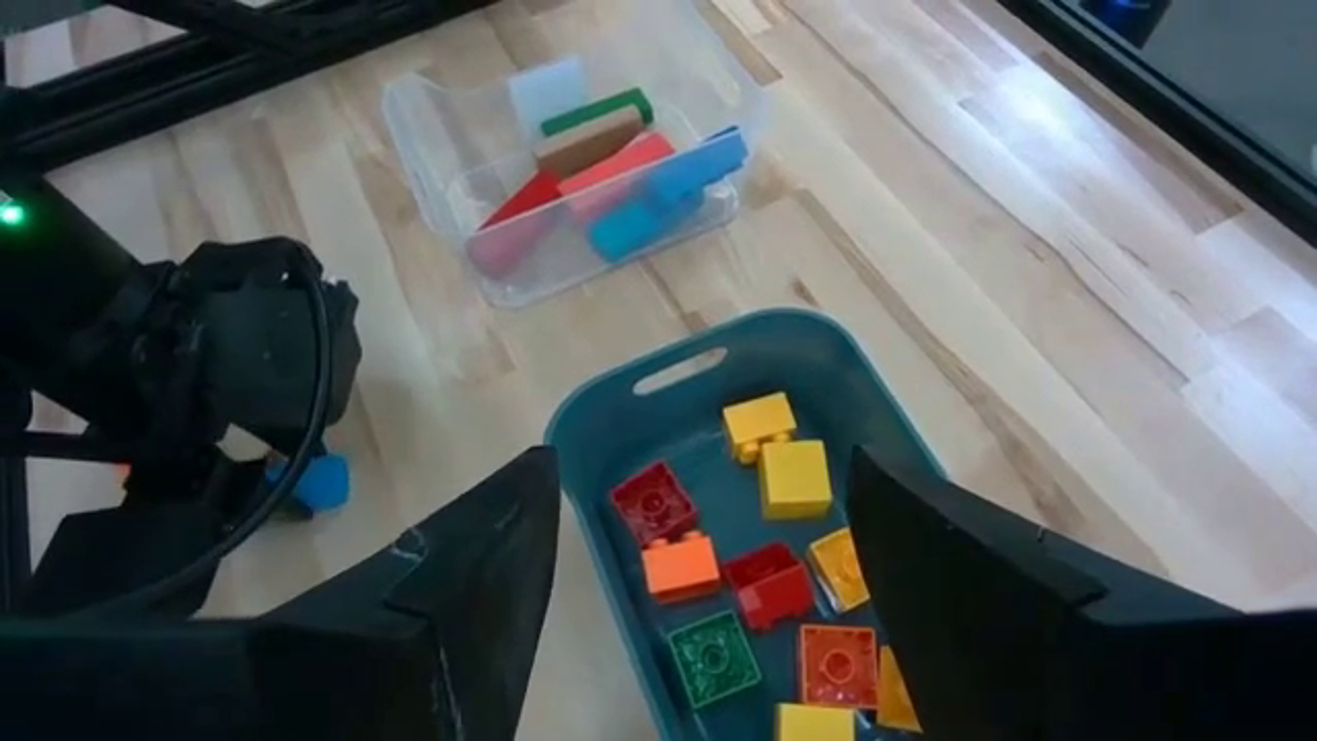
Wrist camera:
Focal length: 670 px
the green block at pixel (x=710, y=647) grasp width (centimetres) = 3
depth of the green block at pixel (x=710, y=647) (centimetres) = 30
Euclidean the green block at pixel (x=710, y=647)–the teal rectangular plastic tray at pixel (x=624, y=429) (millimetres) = 106
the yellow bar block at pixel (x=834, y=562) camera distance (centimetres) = 31
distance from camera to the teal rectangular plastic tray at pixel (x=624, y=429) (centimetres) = 32
